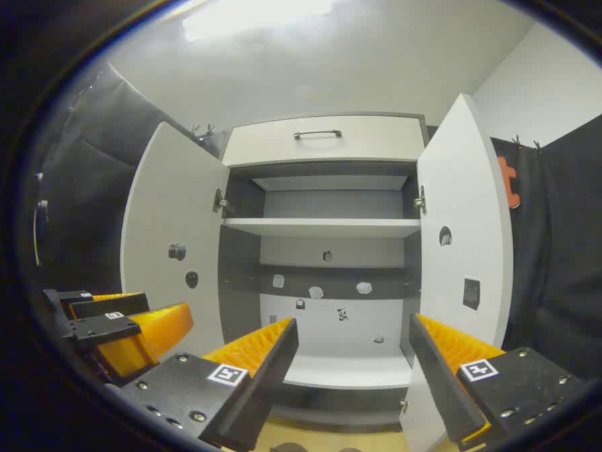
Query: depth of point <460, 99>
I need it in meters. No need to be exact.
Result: Somewhere near 0.19 m.
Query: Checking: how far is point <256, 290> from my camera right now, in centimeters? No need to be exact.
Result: The depth is 70 cm.
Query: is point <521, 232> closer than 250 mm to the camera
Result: no
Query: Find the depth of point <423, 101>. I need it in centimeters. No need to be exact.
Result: 169 cm or so.
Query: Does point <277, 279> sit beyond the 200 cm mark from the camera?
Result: no
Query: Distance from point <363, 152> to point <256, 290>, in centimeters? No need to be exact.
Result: Straight line: 59 cm.
